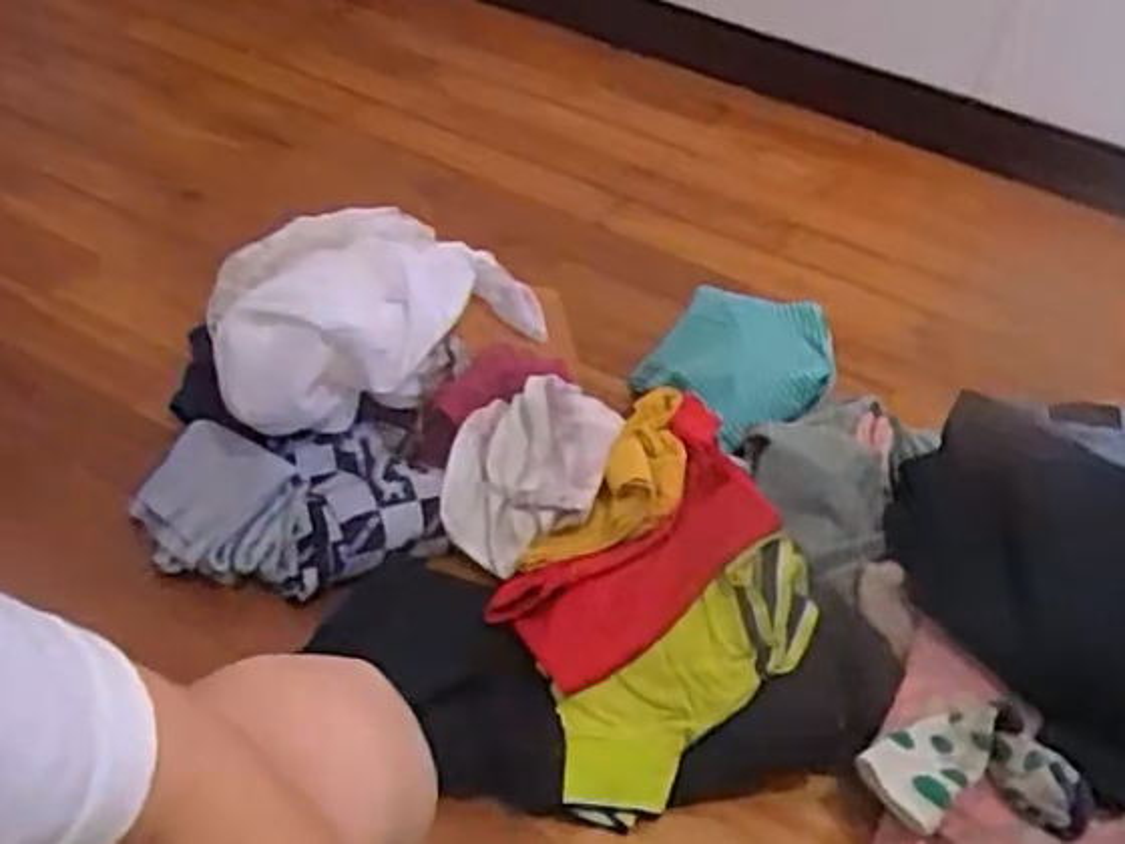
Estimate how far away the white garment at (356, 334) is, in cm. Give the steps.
Edge pixels: (232, 415), (528, 285)
True size: about 31.2 cm
Apparent size = sqrt((528 - 232)^2 + (415 - 285)^2) = 323 px
Focal length: about 1190 px
Distance = focal length * true size / apparent size = 1190 * 31.2 / 323 = 114.9 cm
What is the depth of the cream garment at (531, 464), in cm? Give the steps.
Edge pixels: (579, 386), (467, 556)
True size: about 18.9 cm
Apparent size = sqrt((579 - 467)^2 + (556 - 386)^2) = 204 px
Distance = focal length * true size / apparent size = 1190 * 18.9 / 204 = 110.2 cm
